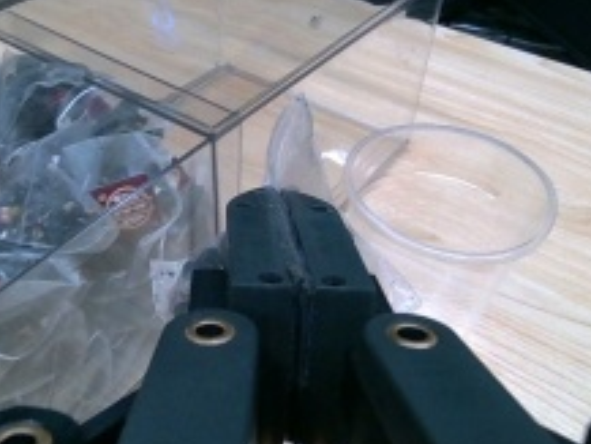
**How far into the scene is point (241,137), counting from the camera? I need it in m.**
0.207

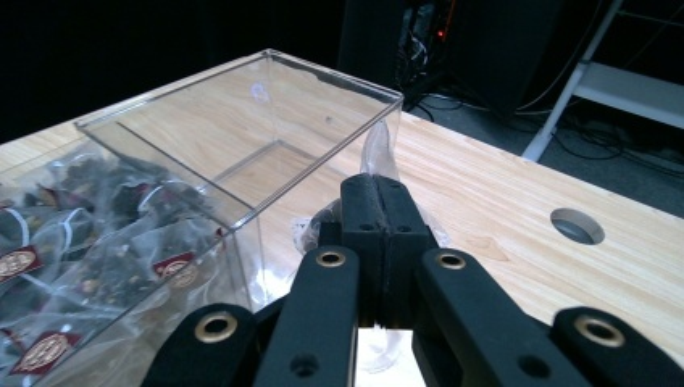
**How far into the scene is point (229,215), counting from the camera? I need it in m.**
0.188

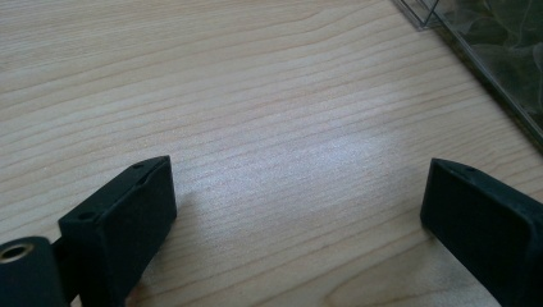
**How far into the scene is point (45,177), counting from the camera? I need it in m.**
0.135

